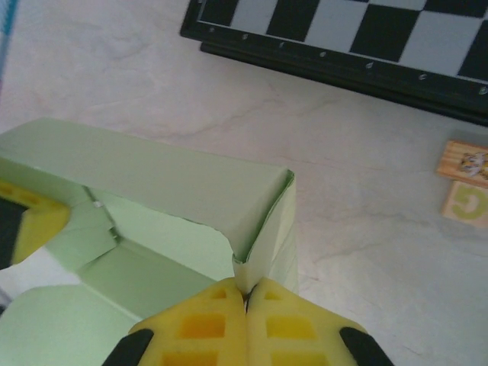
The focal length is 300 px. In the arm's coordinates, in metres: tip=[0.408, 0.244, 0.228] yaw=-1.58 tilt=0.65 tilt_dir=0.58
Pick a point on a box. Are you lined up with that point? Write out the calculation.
Box: pixel (134, 213)
Where the gripper would land if lowered vertically: (331, 233)
Gap right in the image ≈ -0.110 m
Gap up in the image ≈ 0.024 m
Image right, in the arm's axes = (cos(yaw), sin(yaw)) = (cos(-1.58), sin(-1.58)) = (-0.009, -1.000)
Image up, in the arm's axes = (-sin(yaw), cos(yaw)) = (1.000, -0.009)
Move = gap right × image right + gap up × image up = -0.110 × (-0.009, -1.000) + 0.024 × (1.000, -0.009) = (0.025, 0.110) m
New position = tip + move = (0.408, 0.244) + (0.025, 0.110) = (0.433, 0.354) m
Distance to move = √(0.025² + 0.110²) = 0.113 m
Lined up (within 0.02 m)? 0.113 ≥ 0.02, so no
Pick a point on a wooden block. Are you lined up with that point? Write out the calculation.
Wooden block: pixel (463, 163)
Where the gripper would land if lowered vertically: (331, 233)
Gap right in the image ≈ 0.104 m
Gap up in the image ≈ 0.058 m
Image right, in the arm's axes = (cos(yaw), sin(yaw)) = (cos(-1.58), sin(-1.58)) = (-0.009, -1.000)
Image up, in the arm's axes = (-sin(yaw), cos(yaw)) = (1.000, -0.009)
Move = gap right × image right + gap up × image up = 0.104 × (-0.009, -1.000) + 0.058 × (1.000, -0.009) = (0.057, -0.105) m
New position = tip + move = (0.408, 0.244) + (0.057, -0.105) = (0.465, 0.139) m
Distance to move = √(0.057² + (-0.105)²) = 0.119 m
Lined up (within 0.02 m)? 0.119 ≥ 0.02, so no
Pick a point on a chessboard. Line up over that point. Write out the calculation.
Chessboard: pixel (412, 52)
Where the gripper would land if lowered vertically: (331, 233)
Gap right in the image ≈ 0.072 m
Gap up in the image ≈ 0.142 m
Image right, in the arm's axes = (cos(yaw), sin(yaw)) = (cos(-1.58), sin(-1.58)) = (-0.009, -1.000)
Image up, in the arm's axes = (-sin(yaw), cos(yaw)) = (1.000, -0.009)
Move = gap right × image right + gap up × image up = 0.072 × (-0.009, -1.000) + 0.142 × (1.000, -0.009) = (0.141, -0.073) m
New position = tip + move = (0.408, 0.244) + (0.141, -0.073) = (0.549, 0.171) m
Distance to move = √(0.141² + (-0.073)²) = 0.159 m
Lined up to begin with (within 0.02 m)? 0.159 ≥ 0.02, so no
